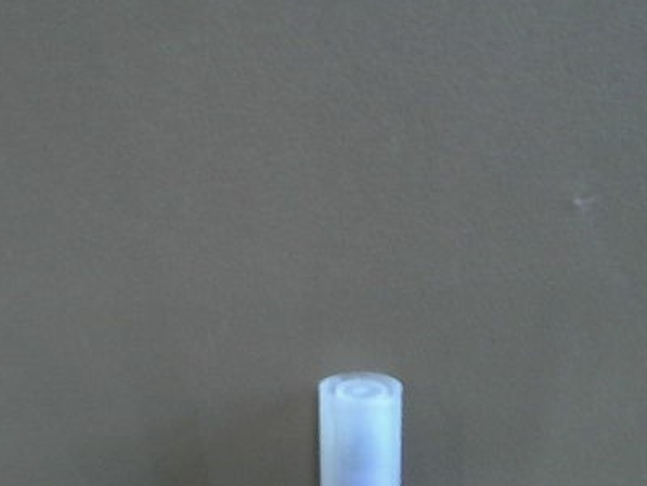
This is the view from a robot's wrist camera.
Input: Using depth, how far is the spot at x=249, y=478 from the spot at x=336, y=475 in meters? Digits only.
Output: 0.02
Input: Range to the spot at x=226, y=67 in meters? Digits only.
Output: 0.14
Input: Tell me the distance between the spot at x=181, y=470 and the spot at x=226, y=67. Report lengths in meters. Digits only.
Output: 0.08
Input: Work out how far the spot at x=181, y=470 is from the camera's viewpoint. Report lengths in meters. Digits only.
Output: 0.15
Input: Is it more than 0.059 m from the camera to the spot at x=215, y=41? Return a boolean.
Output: True
